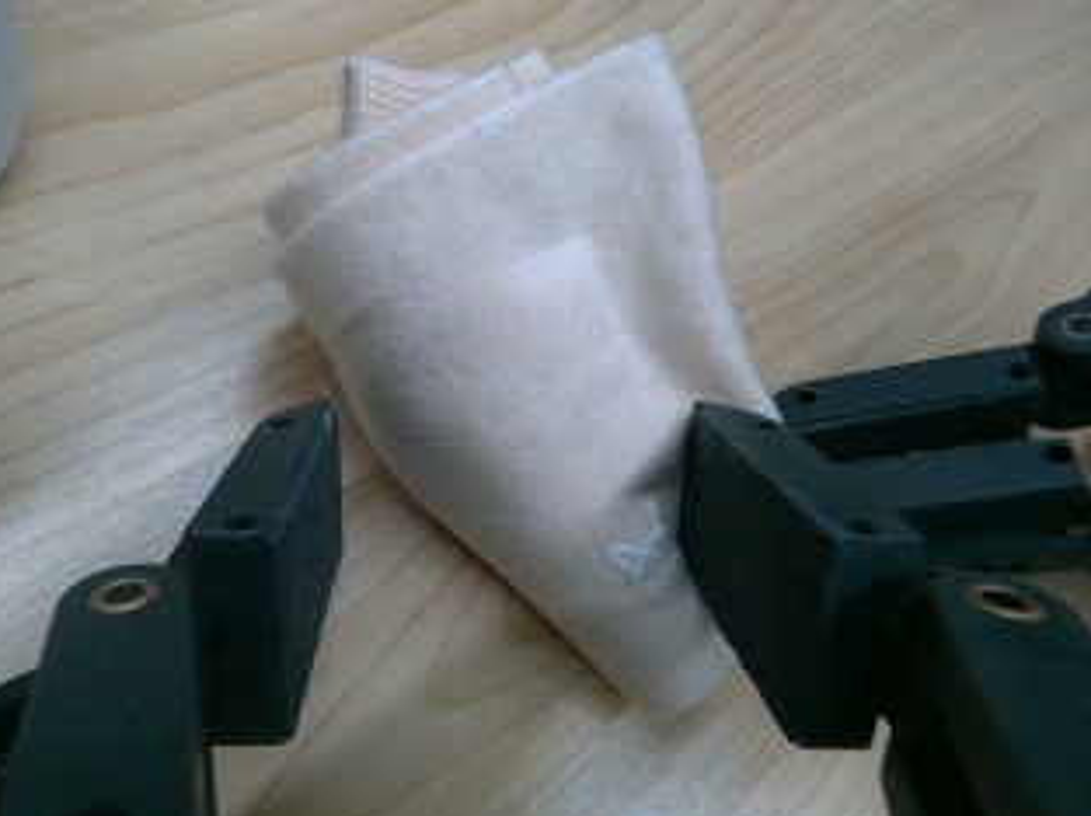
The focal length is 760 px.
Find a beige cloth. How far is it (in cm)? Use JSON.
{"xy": [503, 263], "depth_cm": 9.5}
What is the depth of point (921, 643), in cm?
5.8
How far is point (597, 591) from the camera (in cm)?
9.2
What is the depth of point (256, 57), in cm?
15.2
